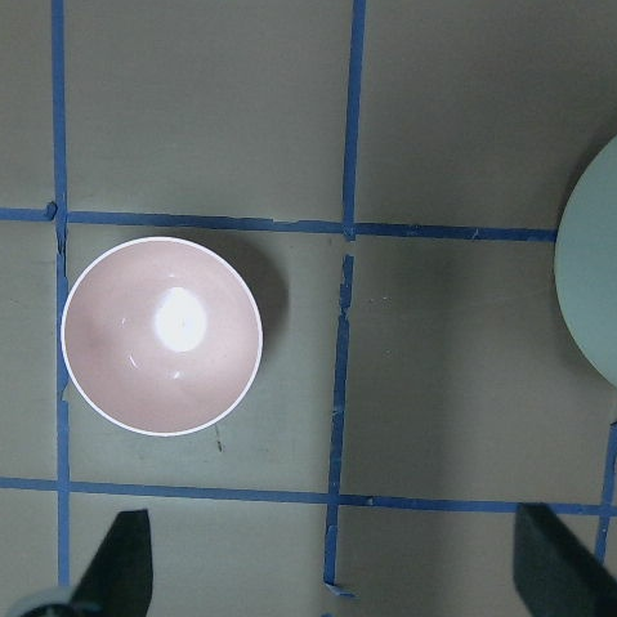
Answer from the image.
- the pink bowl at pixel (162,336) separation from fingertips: 36.7 cm
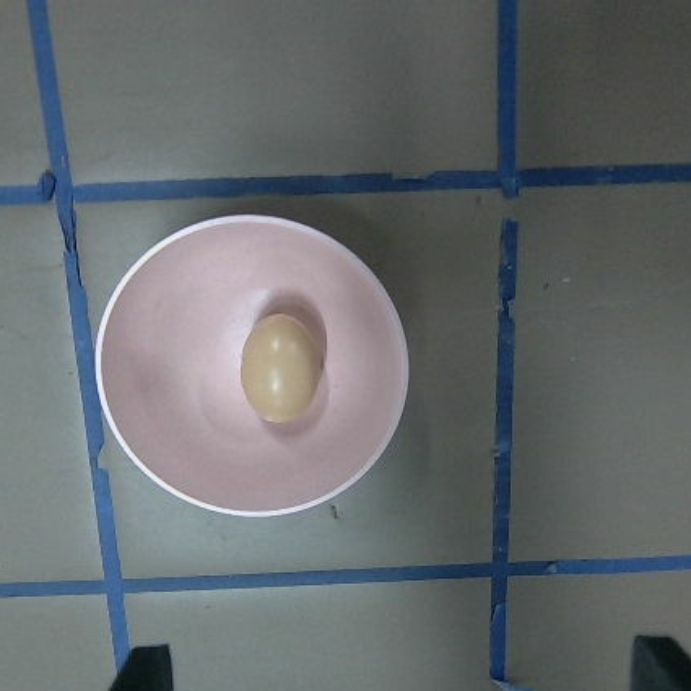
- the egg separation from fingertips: 24.6 cm
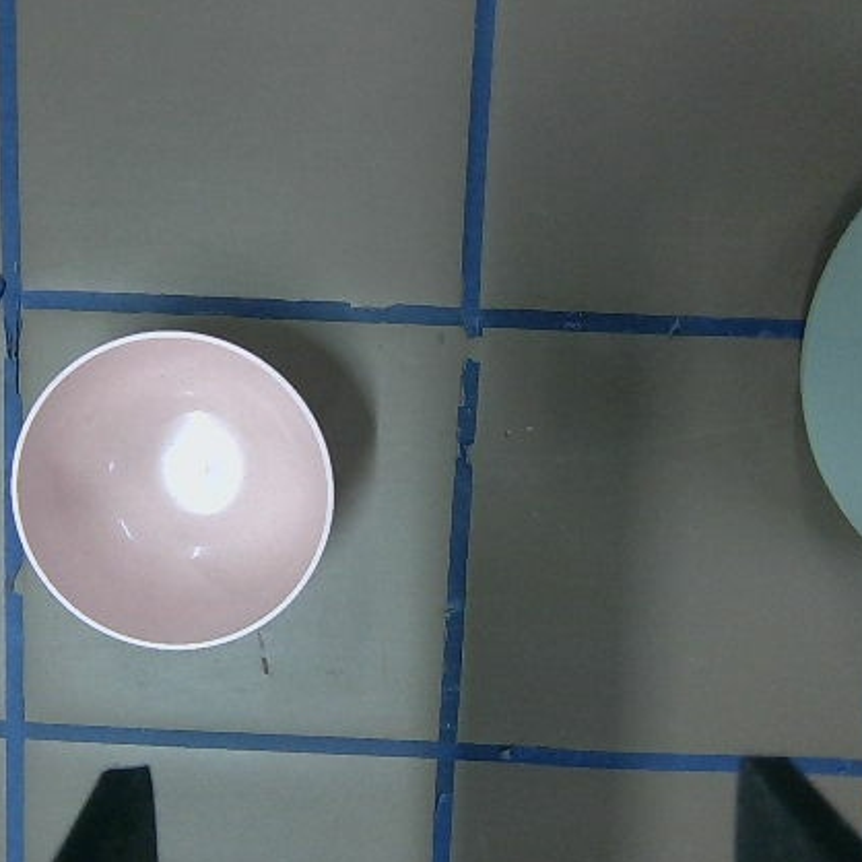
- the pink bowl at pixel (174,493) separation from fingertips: 36.7 cm
